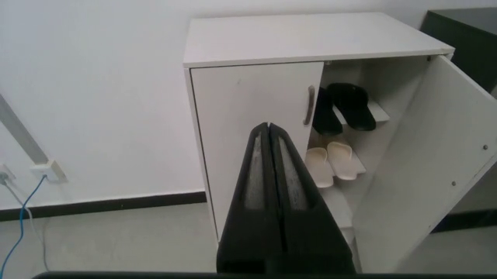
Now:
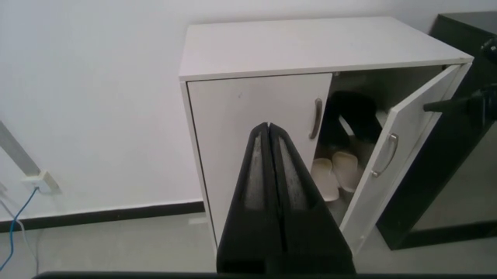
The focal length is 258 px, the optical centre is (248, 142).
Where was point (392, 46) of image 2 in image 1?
[381, 38]
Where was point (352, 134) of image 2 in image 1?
[345, 123]
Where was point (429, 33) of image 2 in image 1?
[419, 28]
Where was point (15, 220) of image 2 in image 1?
[23, 208]
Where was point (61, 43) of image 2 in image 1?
[71, 36]
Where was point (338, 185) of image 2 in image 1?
[332, 174]
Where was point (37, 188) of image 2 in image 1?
[45, 176]
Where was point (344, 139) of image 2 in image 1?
[337, 127]
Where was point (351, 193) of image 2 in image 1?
[345, 180]
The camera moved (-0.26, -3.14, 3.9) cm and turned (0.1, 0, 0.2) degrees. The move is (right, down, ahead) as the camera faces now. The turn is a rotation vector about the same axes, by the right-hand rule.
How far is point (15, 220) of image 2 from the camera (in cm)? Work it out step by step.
In image 1: (23, 208)
Lens distortion: small
Corrected for the turn = (23, 208) rotated by (-0.1, 0, -0.2) degrees = (23, 209)
Disparity in y = 209 − 220 = -11 px
Pixels from centre = 209 − 142 = 67 px
Depth = (focal length × move down − pixels from centre × move ahead) / disparity = (258 × (-3.14) − 67 × 3.9) / (-11) = (-810.12 − 261.3) / (-11) = -1071.42 / (-11) = 97.4 cm
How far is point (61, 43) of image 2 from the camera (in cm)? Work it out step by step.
In image 1: (71, 36)
Lens distortion: small
Corrected for the turn = (71, 36) rotated by (-0.1, 0, -0.2) degrees = (71, 37)
Disparity in x = 71 − 61 = 10 px
Pixels from centre = 71 − 248 = -177 px
Depth = (focal length × move right − pixels from centre × move ahead) / disparity = (258 × (-0.26) − (-177) × 3.9) / 10 = (-67.08 − (-690.3)) / 10 = 623.22 / 10 = 62.3 cm
